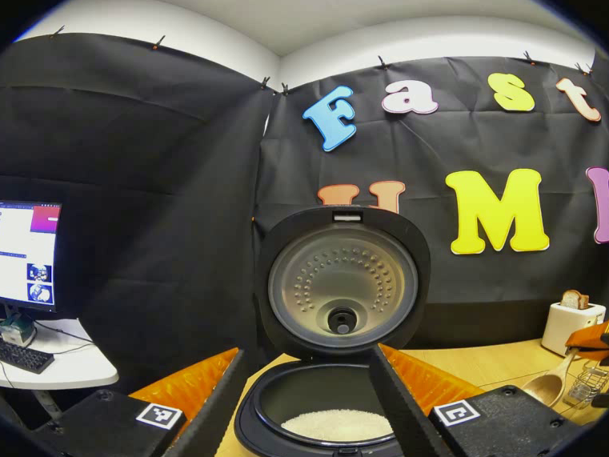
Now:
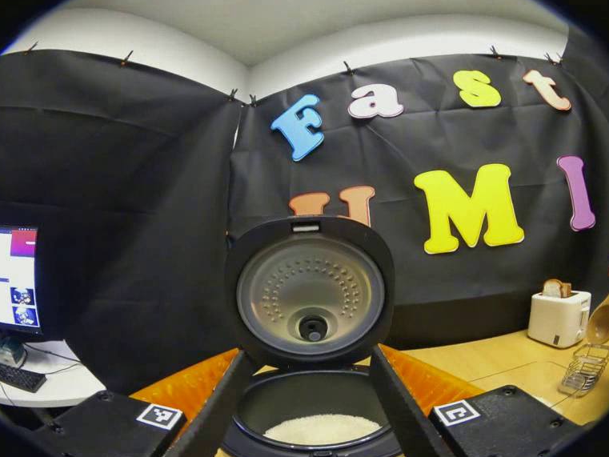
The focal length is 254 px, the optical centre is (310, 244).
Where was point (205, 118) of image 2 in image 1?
[236, 104]
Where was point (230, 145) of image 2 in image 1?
[260, 132]
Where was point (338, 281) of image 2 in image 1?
[373, 274]
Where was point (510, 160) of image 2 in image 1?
[540, 166]
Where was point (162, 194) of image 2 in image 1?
[190, 178]
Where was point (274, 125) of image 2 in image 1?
[306, 114]
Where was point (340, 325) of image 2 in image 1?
[369, 319]
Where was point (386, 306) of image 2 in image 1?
[417, 303]
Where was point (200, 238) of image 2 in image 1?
[225, 224]
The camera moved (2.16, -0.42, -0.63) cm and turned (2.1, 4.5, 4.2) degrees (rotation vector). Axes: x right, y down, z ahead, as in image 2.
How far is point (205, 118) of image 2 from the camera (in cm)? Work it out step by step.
Match in image 1: (236, 104)
Lens distortion: too large to triangulate
Depth ~ 93.4 cm
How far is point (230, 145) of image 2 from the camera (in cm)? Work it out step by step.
Match in image 1: (260, 132)
Lens distortion: too large to triangulate
Depth ~ 106.5 cm
